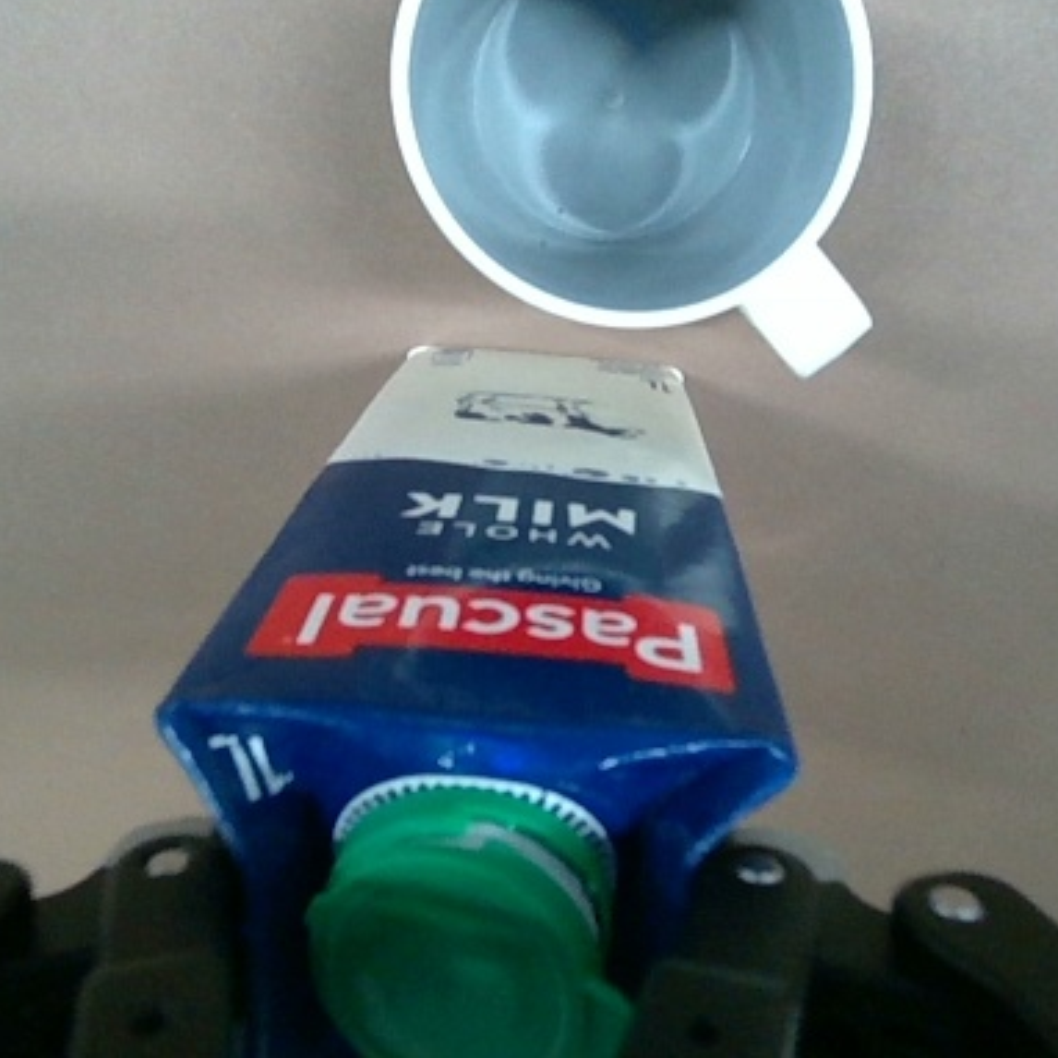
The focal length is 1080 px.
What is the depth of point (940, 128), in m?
0.272
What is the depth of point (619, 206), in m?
0.276
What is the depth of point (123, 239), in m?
0.285
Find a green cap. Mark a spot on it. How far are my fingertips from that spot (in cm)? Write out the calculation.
Where the fingertips would meet: pixel (492, 811), depth ≈ 16.4 cm
Green cap: pixel (469, 945), depth ≈ 11.0 cm
Ahead = object depth - fingertip depth = 11.0 - 16.4 = -5.4 cm
Right of the fingertips ≈ 0.1 cm
Down from the fingertips ≈ -0.6 cm
Total distance = √(ahead² + right² + down²) = √((-5.4)² + 0.1² + (-0.6)²) = 5.4 cm
